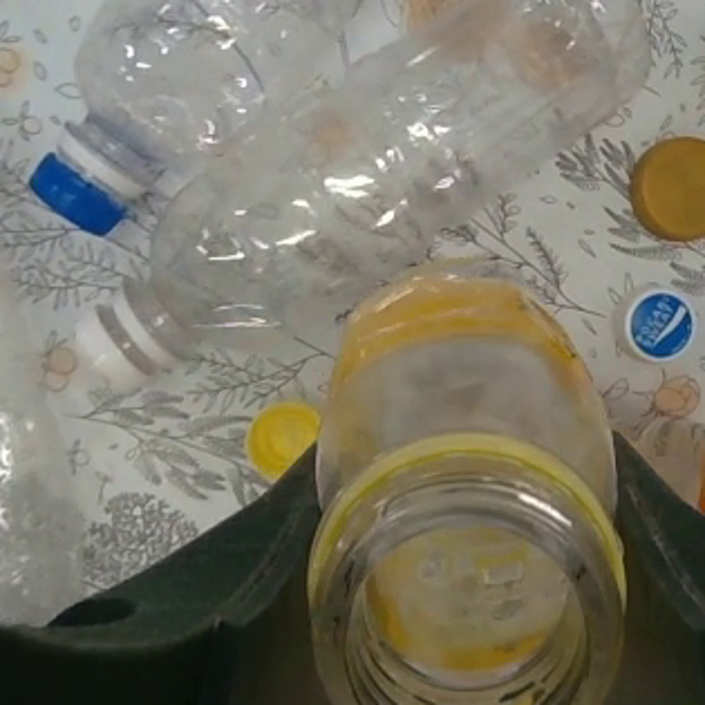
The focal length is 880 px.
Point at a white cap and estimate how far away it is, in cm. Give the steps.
Position in the image: (99, 345)
Edge pixels: (89, 311), (147, 380)
Size in pixels = √((147 − 89)² + (380 − 311)²) = 90 px
Actual size ≈ 2.9 cm
Depth = focal length × actual size / size in pixels = 880 × 2.9 / 90 = 28.4 cm
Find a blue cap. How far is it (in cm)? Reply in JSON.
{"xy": [54, 182], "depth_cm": 27.9}
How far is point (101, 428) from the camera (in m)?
0.326
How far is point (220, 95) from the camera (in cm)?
31.8
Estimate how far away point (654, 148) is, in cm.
33.6
